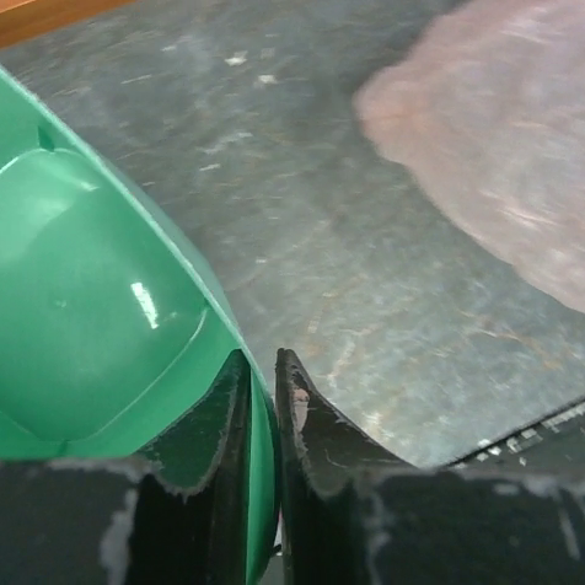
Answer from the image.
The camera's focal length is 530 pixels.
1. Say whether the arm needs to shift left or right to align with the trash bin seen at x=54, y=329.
Left.
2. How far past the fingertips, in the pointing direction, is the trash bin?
8.5 centimetres.
